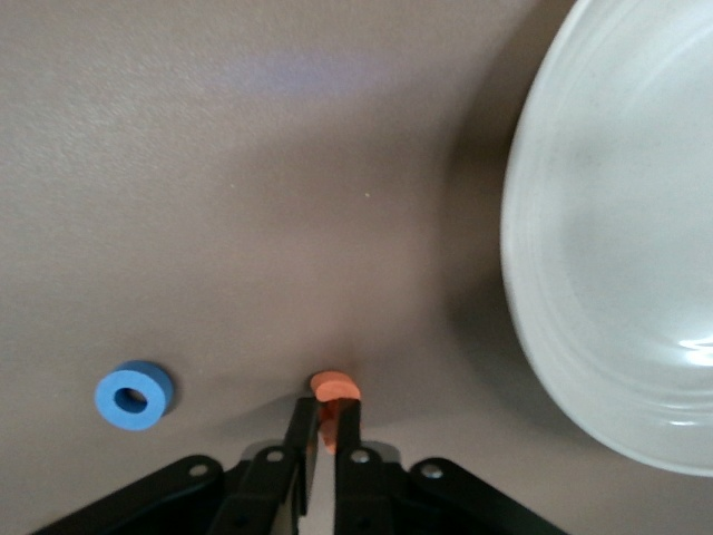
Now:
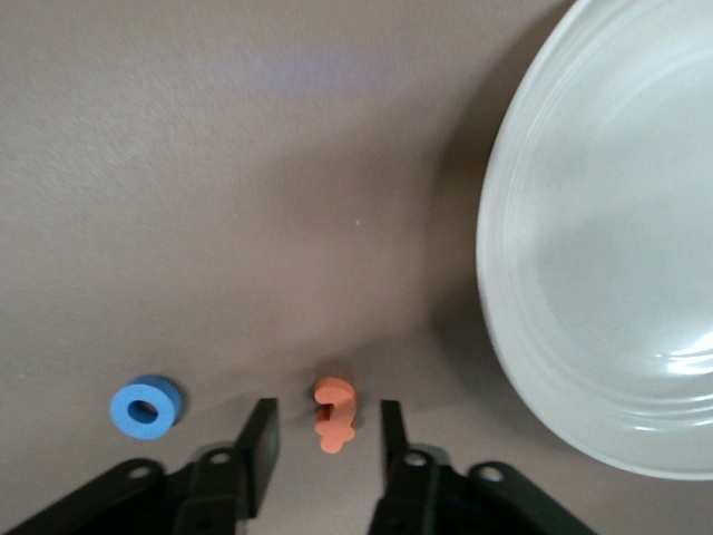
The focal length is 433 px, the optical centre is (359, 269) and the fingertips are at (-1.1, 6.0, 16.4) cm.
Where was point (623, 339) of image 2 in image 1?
[649, 326]
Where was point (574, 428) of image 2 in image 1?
[599, 421]
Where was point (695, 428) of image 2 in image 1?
out of view
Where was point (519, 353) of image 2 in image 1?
[543, 341]
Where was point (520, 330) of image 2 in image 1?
[544, 316]
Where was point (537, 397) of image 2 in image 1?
[560, 387]
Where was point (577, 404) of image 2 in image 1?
[602, 395]
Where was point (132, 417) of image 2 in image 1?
[118, 406]
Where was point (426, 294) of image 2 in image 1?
[441, 284]
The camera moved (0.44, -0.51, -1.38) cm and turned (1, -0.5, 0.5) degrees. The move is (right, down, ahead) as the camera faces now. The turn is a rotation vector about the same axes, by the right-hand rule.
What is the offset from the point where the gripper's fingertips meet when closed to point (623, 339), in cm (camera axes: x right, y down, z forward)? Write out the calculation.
In image 1: (649, 326)
Lens distortion: small
Without the rotation = (649, 326) rotated by (-1, 0.5, -0.5) degrees = (656, 331)
Shift in x = 656 - 623 = 33 px
Pixels from centre = 656 - 359 = 297 px
Depth = (focal length × move right - pixels from centre × move ahead) / shift = (433 × 0.44 - 297 × (-1.38)) / 33 = (190.52 - (-409.86)) / 33 = 600.38 / 33 = 18.2 cm
Right of the camera = (x - centre x) × depth / focal length = (623 - 359) × 18.2 / 433 = 11.1 cm
Down from the camera = (y - centre y) × depth / focal length = (339 - 269) × 18.2 / 433 = 2.9 cm
Offset = (right, down, depth) - fingertips = (11.1, 2.9, 18.2) - (-1.1, 6.0, 16.4) = (12.2, -3.1, 1.8) cm
Between the fingers? no
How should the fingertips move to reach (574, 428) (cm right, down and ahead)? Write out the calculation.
In image 1: (599, 421)
Lens distortion: small
Without the rotation = (599, 421) rotated by (-1, 0.5, -0.5) degrees = (607, 428)
Shift in x = 607 - 574 = 33 px
Pixels from centre = 607 - 359 = 248 px
Depth = (focal length × move right - pixels from centre × move ahead) / shift = (433 × 0.44 - 248 × (-1.38)) / 33 = (190.52 - (-342.24)) / 33 = 532.76 / 33 = 16.1 cm
Right of the camera = (x - centre x) × depth / focal length = (574 - 359) × 16.1 / 433 = 8.0 cm
Down from the camera = (y - centre y) × depth / focal length = (428 - 269) × 16.1 / 433 = 5.9 cm
Offset = (right, down, depth) - fingertips = (8.0, 5.9, 16.1) - (-1.1, 6.0, 16.4) = (9.1, -0.1, -0.3) cm
Between the fingers? no
